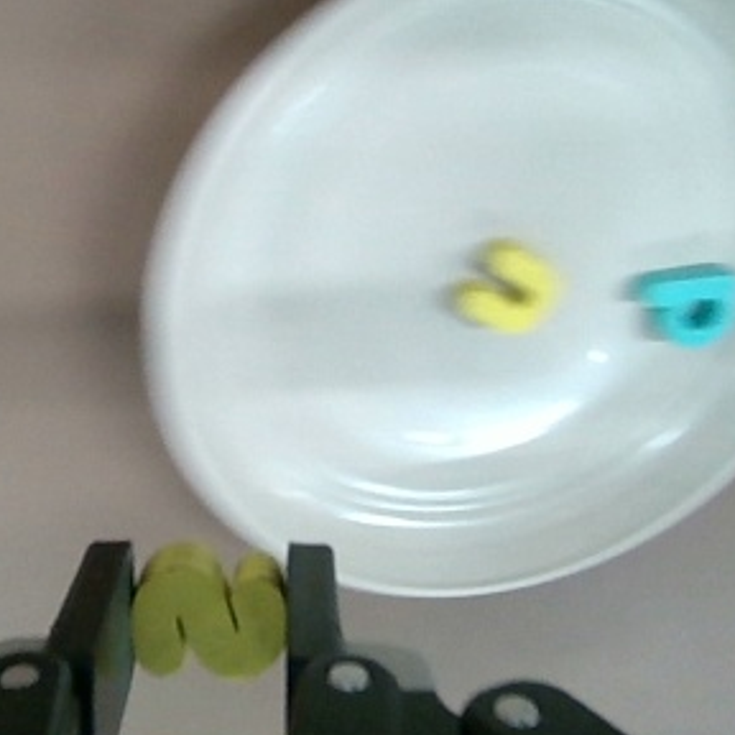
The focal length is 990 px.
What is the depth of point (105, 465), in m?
0.283
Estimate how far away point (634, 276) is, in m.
0.288
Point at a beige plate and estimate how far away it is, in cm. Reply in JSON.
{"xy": [299, 164], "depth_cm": 24.9}
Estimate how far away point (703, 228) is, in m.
0.285
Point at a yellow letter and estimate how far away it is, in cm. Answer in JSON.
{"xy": [202, 611], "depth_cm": 14.9}
